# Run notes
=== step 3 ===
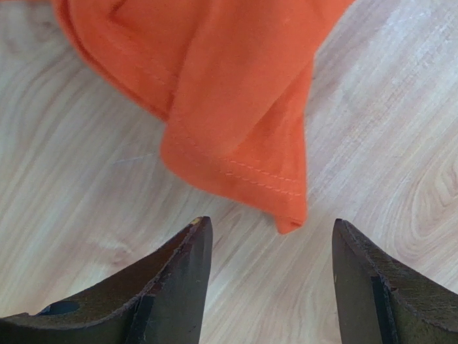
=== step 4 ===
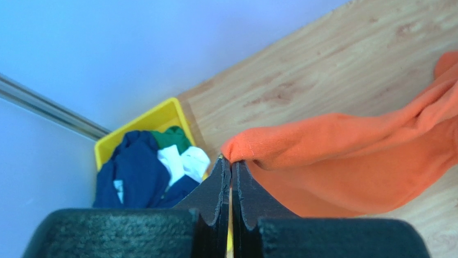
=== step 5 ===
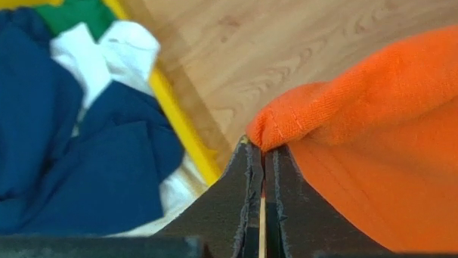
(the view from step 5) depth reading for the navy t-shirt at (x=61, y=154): 50.0 centimetres
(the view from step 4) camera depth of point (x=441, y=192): 45.0 centimetres
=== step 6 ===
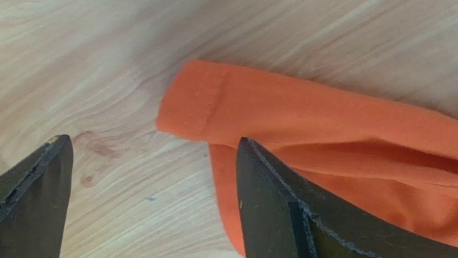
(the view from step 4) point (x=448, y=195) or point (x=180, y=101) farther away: Point (x=180, y=101)
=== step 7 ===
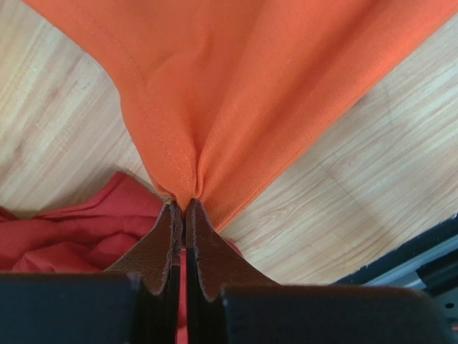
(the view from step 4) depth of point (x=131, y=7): 49.2 centimetres
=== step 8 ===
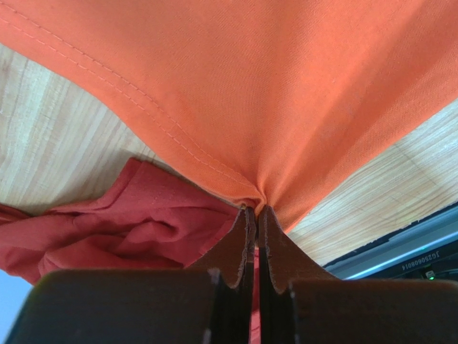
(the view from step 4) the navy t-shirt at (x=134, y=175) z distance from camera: 54.8 centimetres
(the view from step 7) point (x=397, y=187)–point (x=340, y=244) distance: 5.8 centimetres
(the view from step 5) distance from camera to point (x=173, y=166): 48.7 centimetres
